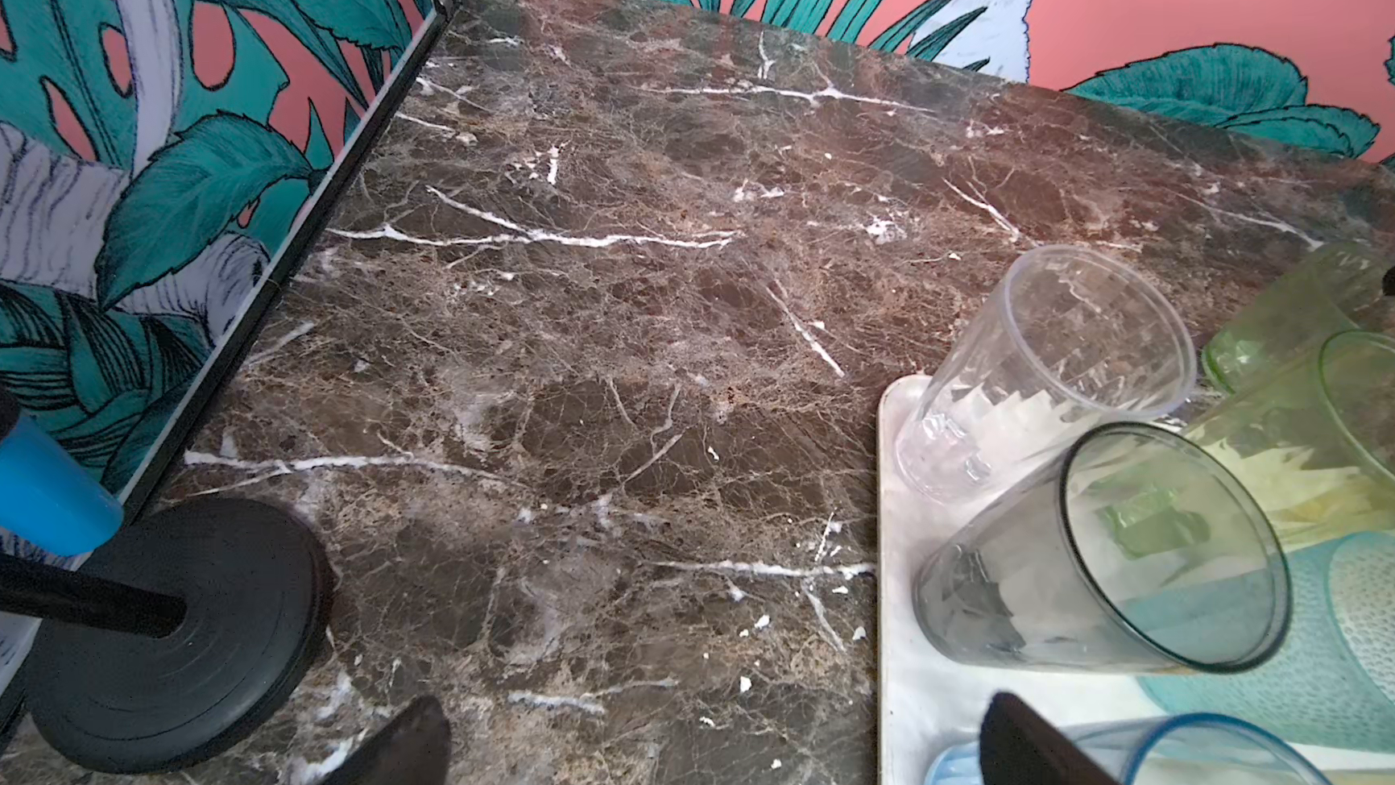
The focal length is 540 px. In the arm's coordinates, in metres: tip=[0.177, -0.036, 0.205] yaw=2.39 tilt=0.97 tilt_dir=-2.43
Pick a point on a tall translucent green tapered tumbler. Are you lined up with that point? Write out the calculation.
Tall translucent green tapered tumbler: pixel (1334, 414)
Going straight down, the gripper lands at: (649, 727)
Gap right in the image ≈ 0.270 m
Gap up in the image ≈ 0.105 m
Image right, in the arm's axes = (cos(yaw), sin(yaw)) = (cos(2.39), sin(2.39)) = (-0.731, 0.683)
Image up, in the arm's axes = (-sin(yaw), cos(yaw)) = (-0.683, -0.731)
Move = gap right · image right + gap up · image up = 0.270 · (-0.731, 0.683) + 0.105 · (-0.683, -0.731) = (-0.269, 0.108) m
New position = tip + move = (0.177, -0.036) + (-0.269, 0.108) = (-0.092, 0.072) m
Length of the move = √((-0.269)² + 0.108²) = 0.290 m
Lined up (within 0.02 m)? 0.290 ≥ 0.02, so no
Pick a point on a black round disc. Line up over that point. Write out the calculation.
Black round disc: pixel (142, 703)
Going straight down, the gripper lands at: (649, 727)
Gap right in the image ≈ -0.219 m
Gap up in the image ≈ 0.009 m
Image right, in the arm's axes = (cos(yaw), sin(yaw)) = (cos(2.39), sin(2.39)) = (-0.731, 0.683)
Image up, in the arm's axes = (-sin(yaw), cos(yaw)) = (-0.683, -0.731)
Move = gap right · image right + gap up · image up = -0.219 · (-0.731, 0.683) + 0.009 · (-0.683, -0.731) = (0.154, -0.156) m
New position = tip + move = (0.177, -0.036) + (0.154, -0.156) = (0.331, -0.192) m
Length of the move = √(0.154² + (-0.156)²) = 0.219 m
Lined up before the move (within 0.02 m)? 0.219 ≥ 0.02, so no
